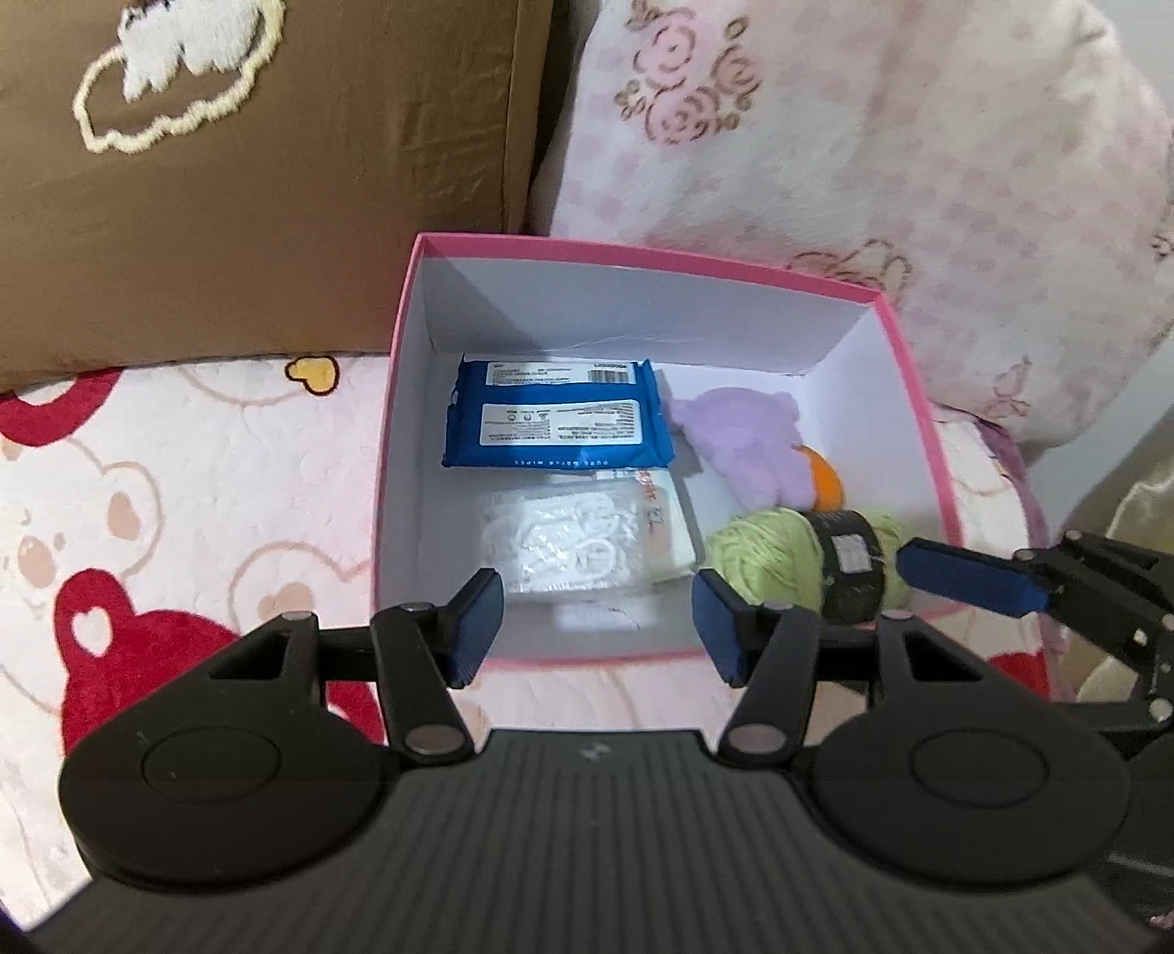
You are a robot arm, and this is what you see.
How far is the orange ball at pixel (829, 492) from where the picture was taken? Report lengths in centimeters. It's roughly 32.1 cm from the lens.
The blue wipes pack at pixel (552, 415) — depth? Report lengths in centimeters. About 31.5 cm.
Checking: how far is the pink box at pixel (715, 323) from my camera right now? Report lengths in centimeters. Estimated at 34.2 cm.
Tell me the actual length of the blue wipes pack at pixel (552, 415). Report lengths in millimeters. Roughly 128 mm at its longest.
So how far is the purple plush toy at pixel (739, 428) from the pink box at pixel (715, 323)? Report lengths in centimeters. Approximately 7.1 cm.
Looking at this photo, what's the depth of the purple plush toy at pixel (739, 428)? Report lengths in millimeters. It's roughly 329 mm from the lens.
